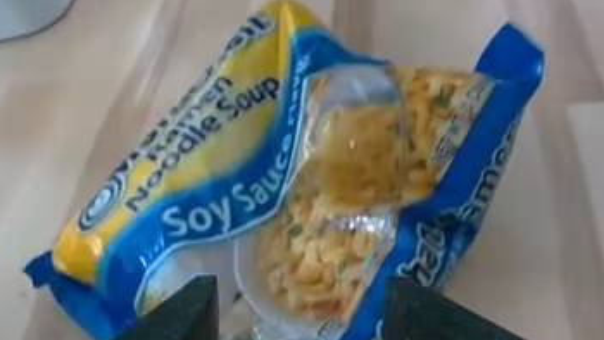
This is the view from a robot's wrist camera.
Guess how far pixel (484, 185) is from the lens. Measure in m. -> 0.151 m
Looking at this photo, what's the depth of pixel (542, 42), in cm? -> 22.4 cm
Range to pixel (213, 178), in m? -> 0.160 m
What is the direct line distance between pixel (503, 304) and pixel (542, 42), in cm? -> 11.5 cm
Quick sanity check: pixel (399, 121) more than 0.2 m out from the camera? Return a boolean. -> False
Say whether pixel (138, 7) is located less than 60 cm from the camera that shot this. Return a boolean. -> True
